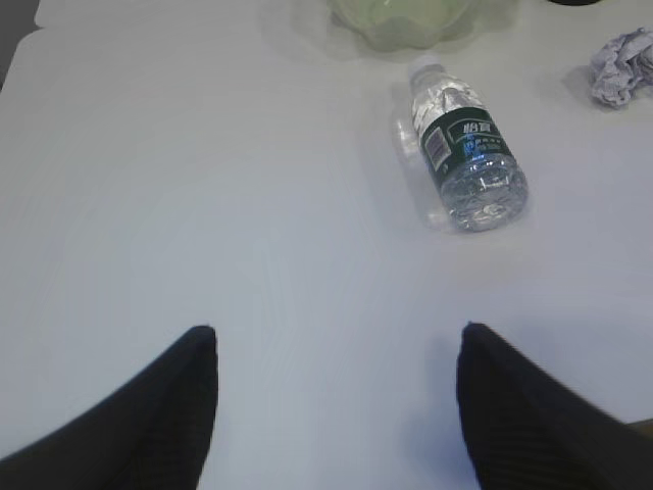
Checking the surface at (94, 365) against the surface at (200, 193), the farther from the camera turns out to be the surface at (200, 193).
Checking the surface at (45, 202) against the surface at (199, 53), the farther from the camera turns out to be the surface at (199, 53).
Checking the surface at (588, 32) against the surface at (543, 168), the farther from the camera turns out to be the surface at (588, 32).
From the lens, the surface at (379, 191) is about 433 millimeters away.
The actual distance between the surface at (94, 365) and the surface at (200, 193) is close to 166 millimeters.
